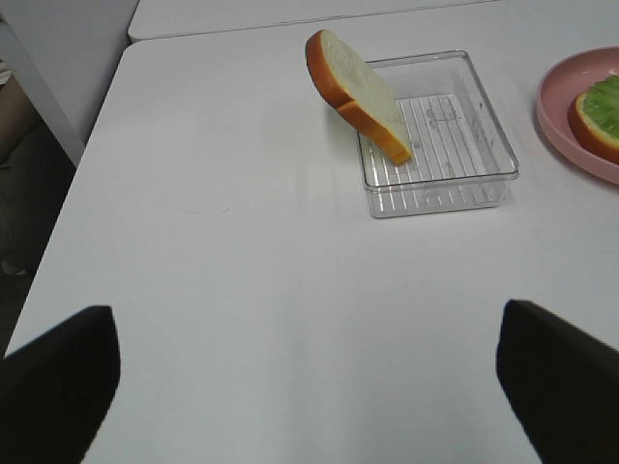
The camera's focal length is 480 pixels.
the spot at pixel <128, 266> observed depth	44 cm
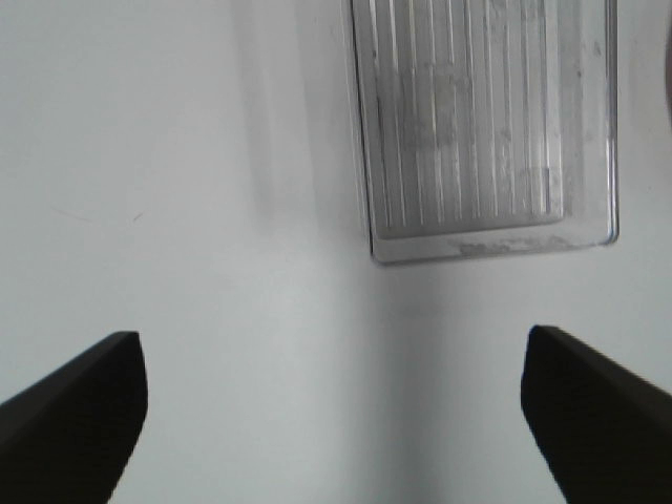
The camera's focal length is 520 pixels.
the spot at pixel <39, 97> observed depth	31 cm
